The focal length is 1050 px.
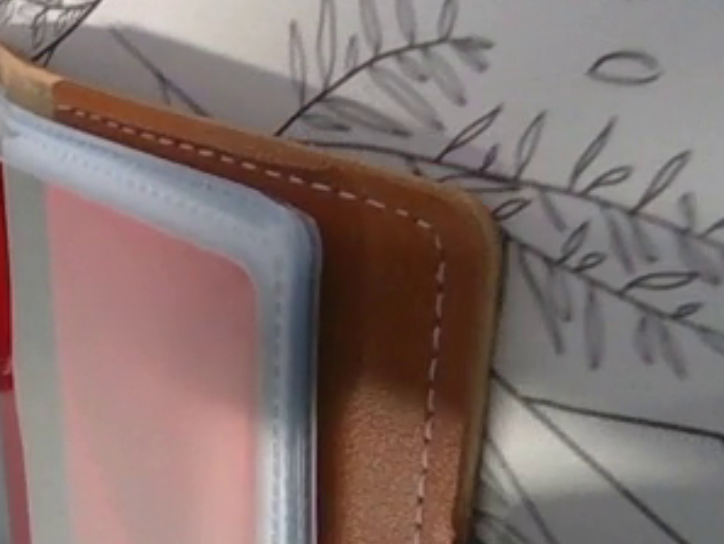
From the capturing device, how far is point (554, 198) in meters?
0.08

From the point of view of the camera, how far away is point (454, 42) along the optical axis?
3.38 inches

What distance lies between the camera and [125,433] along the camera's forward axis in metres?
0.12

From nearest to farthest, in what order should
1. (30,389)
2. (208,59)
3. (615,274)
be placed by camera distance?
1. (615,274)
2. (208,59)
3. (30,389)

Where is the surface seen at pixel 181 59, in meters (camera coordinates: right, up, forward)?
(-0.020, 0.023, 0.111)

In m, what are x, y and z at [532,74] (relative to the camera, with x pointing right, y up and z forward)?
(0.012, 0.015, 0.082)

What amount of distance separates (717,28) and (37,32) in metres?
0.09

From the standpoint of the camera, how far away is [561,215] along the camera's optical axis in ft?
0.27

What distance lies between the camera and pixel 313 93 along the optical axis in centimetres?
9.9

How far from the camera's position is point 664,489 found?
3.28 inches

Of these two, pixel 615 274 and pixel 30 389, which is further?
pixel 30 389

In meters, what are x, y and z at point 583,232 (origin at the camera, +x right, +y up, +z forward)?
(0.016, 0.003, 0.082)

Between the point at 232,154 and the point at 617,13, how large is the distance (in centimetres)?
3.9

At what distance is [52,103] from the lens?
4.62 inches

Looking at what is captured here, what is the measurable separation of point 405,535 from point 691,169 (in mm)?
43

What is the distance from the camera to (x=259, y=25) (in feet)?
0.33

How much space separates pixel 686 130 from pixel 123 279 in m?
0.06

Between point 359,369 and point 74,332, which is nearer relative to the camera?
point 359,369

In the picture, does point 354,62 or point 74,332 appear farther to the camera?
point 74,332

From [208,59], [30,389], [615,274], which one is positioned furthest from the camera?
[30,389]

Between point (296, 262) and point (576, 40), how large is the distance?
0.099ft

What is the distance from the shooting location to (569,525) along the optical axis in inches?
3.57

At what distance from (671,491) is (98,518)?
0.07 metres
